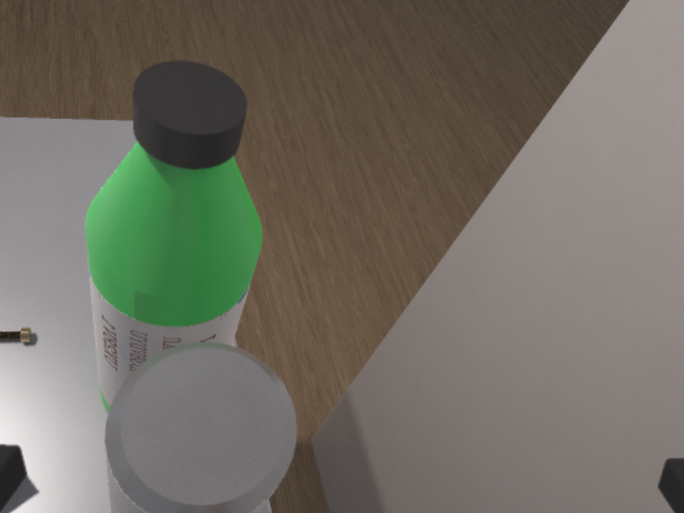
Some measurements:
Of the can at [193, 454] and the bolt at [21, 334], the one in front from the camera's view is the can.
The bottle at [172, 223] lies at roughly 7 inches from the camera.
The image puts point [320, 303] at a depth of 58 inches.
